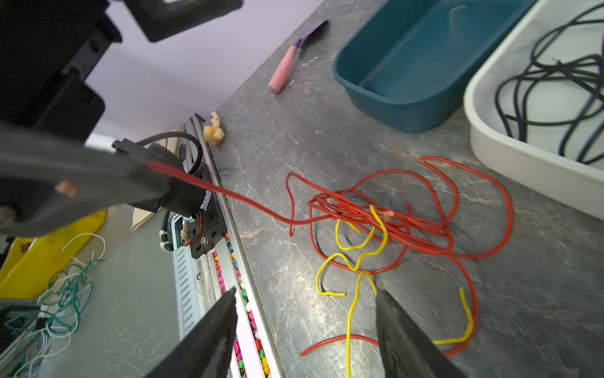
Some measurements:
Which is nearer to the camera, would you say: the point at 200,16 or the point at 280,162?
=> The point at 200,16
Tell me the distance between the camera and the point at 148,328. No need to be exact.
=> 33 cm
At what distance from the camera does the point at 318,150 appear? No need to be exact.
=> 33 cm
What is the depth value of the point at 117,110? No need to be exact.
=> 52 cm
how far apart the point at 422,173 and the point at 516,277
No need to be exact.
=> 11 cm
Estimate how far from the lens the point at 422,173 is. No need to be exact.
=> 24 cm
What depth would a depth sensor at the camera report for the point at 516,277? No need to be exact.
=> 17 cm
